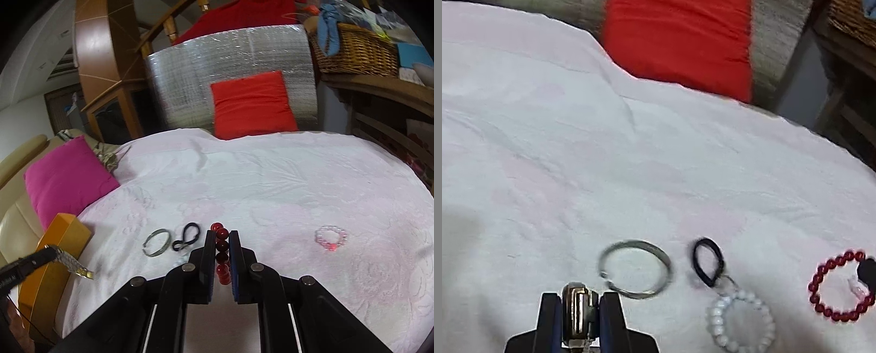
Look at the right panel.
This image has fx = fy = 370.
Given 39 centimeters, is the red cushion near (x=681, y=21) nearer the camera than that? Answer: no
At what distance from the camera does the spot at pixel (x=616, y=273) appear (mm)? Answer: 294 millimeters
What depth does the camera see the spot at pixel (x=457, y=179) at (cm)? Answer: 31.4 centimeters
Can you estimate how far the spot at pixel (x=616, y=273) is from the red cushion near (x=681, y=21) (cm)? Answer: 74.7 centimeters
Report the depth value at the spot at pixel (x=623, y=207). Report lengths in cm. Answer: 35.9 centimeters
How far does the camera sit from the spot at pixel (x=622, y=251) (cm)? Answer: 31.7 centimeters
